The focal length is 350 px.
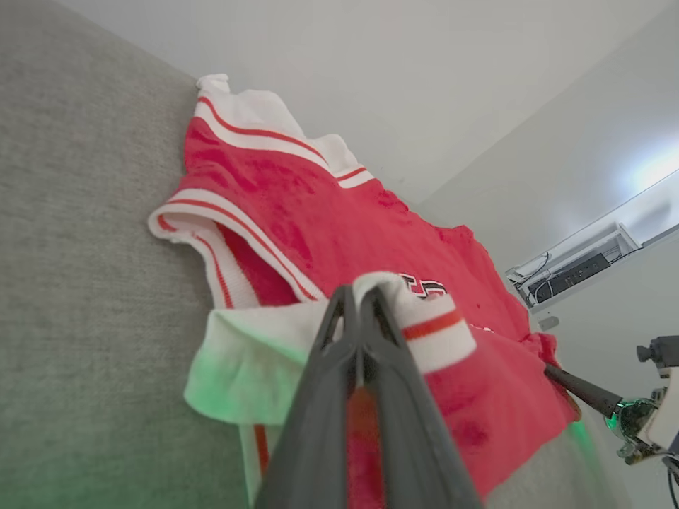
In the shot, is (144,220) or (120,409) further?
(144,220)

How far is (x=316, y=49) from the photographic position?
410mm

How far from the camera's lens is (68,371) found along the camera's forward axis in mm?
95

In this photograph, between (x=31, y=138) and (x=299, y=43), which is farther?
(x=299, y=43)

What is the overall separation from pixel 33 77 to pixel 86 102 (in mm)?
20

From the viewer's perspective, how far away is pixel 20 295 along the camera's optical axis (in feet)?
0.32

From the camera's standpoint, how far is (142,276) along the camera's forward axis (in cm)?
12.1

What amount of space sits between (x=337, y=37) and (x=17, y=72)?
0.35 metres

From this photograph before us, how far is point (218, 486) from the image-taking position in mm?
102

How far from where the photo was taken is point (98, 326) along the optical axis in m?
0.10

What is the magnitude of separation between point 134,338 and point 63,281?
2.6 centimetres

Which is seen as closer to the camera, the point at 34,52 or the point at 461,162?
the point at 34,52

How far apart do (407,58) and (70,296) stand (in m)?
0.47

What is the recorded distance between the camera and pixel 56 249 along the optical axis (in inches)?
4.30

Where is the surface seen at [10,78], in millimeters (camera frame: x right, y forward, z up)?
(-129, 134, 69)

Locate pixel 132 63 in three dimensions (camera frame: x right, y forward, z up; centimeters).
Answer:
(-11.5, 19.3, 10.7)

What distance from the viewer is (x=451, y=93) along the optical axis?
518 millimetres

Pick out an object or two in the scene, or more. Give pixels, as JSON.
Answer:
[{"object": "garment", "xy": [345, 225]}]
